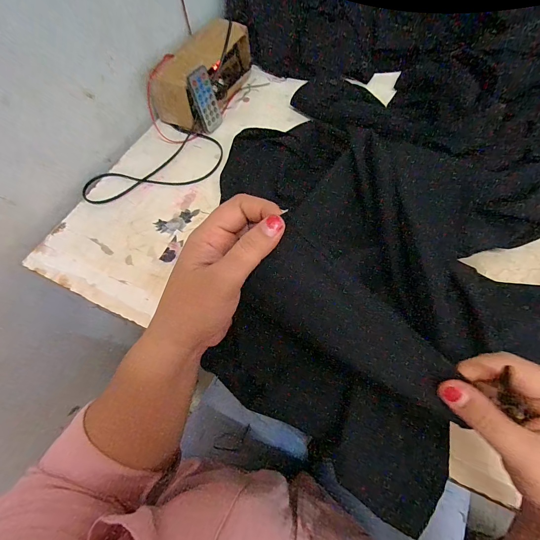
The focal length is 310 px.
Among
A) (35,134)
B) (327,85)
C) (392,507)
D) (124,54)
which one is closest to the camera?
(392,507)

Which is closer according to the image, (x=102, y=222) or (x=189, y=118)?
(x=102, y=222)

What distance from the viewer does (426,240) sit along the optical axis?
356mm

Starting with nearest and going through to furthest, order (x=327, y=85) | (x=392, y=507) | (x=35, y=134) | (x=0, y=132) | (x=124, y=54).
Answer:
(x=392, y=507) < (x=0, y=132) < (x=35, y=134) < (x=124, y=54) < (x=327, y=85)

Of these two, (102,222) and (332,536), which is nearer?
(332,536)

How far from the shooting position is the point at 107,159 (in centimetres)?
46.9

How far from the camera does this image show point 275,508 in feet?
0.79

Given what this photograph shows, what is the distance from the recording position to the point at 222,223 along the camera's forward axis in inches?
8.22

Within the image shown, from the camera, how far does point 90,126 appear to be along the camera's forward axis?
42.9cm

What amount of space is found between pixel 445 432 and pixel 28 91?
1.862 feet

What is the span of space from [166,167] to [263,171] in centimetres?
16.8

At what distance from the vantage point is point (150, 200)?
43.7 cm

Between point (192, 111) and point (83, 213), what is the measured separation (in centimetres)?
21.9

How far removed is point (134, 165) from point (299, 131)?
265 mm

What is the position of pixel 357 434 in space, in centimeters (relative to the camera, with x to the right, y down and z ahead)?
(9.3, 17.4, 32.5)

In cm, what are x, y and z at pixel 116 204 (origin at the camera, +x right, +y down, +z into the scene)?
(-21.9, -9.4, 43.6)

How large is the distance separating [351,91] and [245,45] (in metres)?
0.20

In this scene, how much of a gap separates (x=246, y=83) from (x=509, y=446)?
1.961 feet

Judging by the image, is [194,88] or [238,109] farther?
[238,109]

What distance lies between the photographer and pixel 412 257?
1.172 feet

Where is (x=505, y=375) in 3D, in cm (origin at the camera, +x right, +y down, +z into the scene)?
(14.7, 6.6, 19.2)

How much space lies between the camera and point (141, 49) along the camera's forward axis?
0.45 m

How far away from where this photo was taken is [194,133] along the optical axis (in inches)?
19.31
